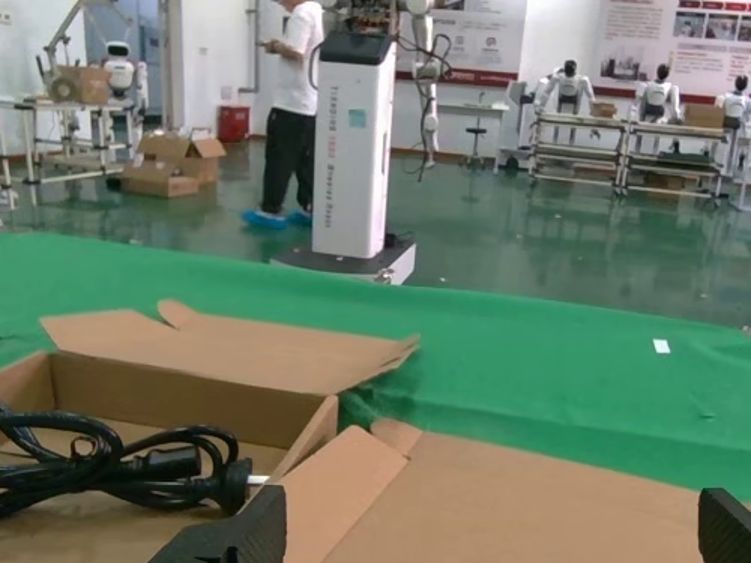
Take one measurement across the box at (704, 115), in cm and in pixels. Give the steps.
True size ≈ 34.2 cm
Edges: (686, 114), (723, 118)
Size in pixels = √((723 - 686)² + (118 - 114)²) = 37 px
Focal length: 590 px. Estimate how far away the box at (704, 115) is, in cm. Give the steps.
Distance from the camera = focal length × true size / size in pixels = 590 × 34.2 / 37 = 545.4 cm
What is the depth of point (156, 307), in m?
0.714
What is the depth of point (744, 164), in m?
5.562
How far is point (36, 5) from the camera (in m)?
4.759
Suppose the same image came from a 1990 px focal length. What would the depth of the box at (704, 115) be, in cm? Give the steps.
Distance from the camera = focal length × true size / size in pixels = 1990 × 34.2 / 37 = 1839.4 cm
